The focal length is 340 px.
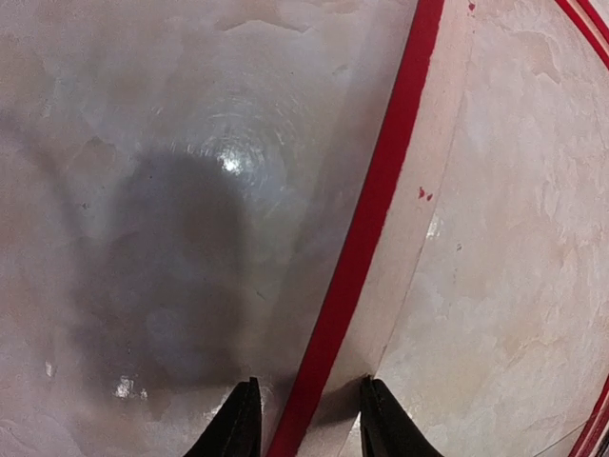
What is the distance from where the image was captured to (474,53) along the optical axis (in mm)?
117

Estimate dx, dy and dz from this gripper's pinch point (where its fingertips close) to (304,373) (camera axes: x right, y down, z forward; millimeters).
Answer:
(-1, -2, 13)

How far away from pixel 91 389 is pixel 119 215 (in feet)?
0.196

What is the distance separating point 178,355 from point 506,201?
0.464ft

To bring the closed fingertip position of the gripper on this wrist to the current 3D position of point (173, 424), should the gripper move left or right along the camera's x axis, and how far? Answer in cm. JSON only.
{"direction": "left", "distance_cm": 4.7}

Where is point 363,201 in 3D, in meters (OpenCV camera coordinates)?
(0.019, -0.009, 0.108)

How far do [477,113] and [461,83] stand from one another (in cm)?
1.4

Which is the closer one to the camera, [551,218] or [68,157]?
[68,157]

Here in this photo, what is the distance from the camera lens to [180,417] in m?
0.097

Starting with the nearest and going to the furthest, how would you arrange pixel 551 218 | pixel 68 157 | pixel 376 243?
pixel 68 157 < pixel 376 243 < pixel 551 218

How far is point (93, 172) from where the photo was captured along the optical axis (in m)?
0.083

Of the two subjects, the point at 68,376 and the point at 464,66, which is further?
the point at 464,66

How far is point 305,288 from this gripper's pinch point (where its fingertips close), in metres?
0.034

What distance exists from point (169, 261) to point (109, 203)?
0.025 metres

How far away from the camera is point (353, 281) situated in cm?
10.9

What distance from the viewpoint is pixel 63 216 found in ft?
0.267

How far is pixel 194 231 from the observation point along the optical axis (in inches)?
3.69

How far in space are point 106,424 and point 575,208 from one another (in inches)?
9.62

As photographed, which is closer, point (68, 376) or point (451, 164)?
point (68, 376)

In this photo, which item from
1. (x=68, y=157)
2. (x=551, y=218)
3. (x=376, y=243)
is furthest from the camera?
(x=551, y=218)

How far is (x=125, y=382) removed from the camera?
9.1cm

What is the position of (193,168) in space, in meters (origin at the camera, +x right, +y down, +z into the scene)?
(-0.032, -0.017, 0.092)

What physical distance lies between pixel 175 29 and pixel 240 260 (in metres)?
0.074

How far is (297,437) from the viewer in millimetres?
106

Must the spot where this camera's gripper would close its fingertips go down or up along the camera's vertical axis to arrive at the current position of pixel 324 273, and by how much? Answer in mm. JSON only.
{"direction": "up", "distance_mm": 37}

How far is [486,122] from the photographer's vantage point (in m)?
0.122

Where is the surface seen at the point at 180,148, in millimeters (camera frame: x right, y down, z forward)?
(-36, -23, 90)
